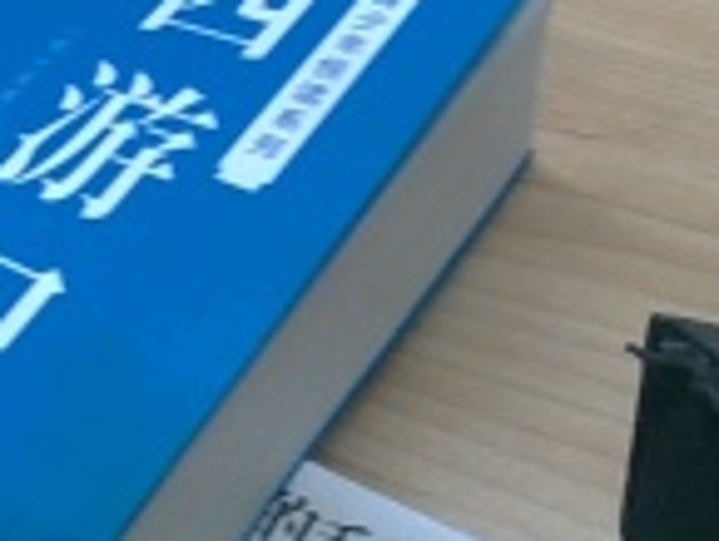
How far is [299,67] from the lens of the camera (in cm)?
14.8

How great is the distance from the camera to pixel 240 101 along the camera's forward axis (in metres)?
0.145

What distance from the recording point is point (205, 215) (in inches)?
5.23

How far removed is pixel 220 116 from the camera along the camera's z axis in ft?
0.470

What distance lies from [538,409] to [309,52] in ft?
0.204

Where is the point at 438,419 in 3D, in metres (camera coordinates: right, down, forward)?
(0.011, 0.022, 0.165)

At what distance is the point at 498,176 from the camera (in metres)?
0.181

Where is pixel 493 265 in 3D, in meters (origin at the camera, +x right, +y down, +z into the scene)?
(0.021, -0.001, 0.181)

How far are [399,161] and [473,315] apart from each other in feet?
0.150

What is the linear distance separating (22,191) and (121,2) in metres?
0.038

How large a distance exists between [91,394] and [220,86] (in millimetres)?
50

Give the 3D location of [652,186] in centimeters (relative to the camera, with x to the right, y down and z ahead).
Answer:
(4.8, -1.4, 18.8)

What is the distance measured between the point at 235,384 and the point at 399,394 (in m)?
0.053

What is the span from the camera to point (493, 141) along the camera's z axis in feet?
0.558

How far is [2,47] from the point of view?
0.157 metres

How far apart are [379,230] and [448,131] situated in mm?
19

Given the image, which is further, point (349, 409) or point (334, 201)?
point (349, 409)

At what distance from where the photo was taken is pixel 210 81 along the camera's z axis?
148 mm

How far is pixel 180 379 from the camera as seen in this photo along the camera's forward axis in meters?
0.118

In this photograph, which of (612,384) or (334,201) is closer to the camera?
(334,201)
